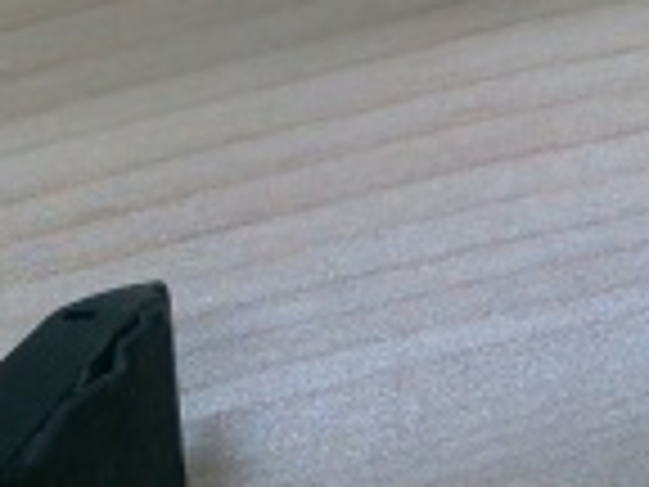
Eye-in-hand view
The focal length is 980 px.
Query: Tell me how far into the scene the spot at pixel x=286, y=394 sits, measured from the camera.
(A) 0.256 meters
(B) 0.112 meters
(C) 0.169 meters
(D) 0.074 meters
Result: (B) 0.112 meters
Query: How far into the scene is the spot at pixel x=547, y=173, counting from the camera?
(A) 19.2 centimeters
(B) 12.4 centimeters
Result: (B) 12.4 centimeters
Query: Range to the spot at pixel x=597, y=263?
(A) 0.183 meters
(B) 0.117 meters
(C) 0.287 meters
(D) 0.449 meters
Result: (B) 0.117 meters
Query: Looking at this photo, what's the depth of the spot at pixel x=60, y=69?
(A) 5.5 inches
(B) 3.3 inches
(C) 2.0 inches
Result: (A) 5.5 inches
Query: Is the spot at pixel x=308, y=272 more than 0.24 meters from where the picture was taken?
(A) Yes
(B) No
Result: (B) No
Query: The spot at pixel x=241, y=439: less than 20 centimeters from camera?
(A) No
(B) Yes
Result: (B) Yes
